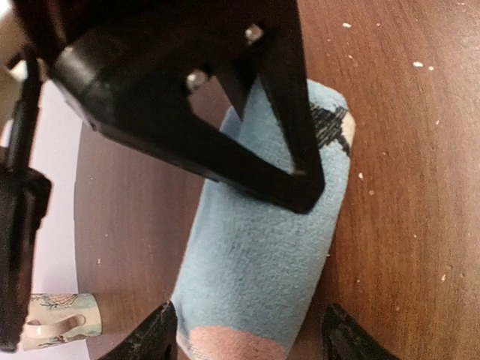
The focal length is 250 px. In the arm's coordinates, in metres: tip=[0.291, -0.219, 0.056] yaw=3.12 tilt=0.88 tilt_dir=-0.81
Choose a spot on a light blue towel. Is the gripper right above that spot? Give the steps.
Light blue towel: pixel (256, 255)
Where the gripper would land: (249, 318)
Offset right in the image: about 0.009 m
Offset up in the image: about 0.028 m
Image right, in the arm's axes = (cos(yaw), sin(yaw)) = (cos(3.12), sin(3.12)) = (-1.000, 0.022)
Image up, in the arm's axes = (-sin(yaw), cos(yaw)) = (-0.022, -1.000)
Move = offset right * image right + offset up * image up = 0.009 * (-1.000, 0.022) + 0.028 * (-0.022, -1.000) = (-0.010, -0.028) m
New position = tip + move = (0.291, -0.219) + (-0.010, -0.028) = (0.281, -0.247) m
Distance to move = sqrt((-0.010)^2 + (-0.028)^2) = 0.030 m
Lined up (within 0.02 m)? 0.030 >= 0.02, so no
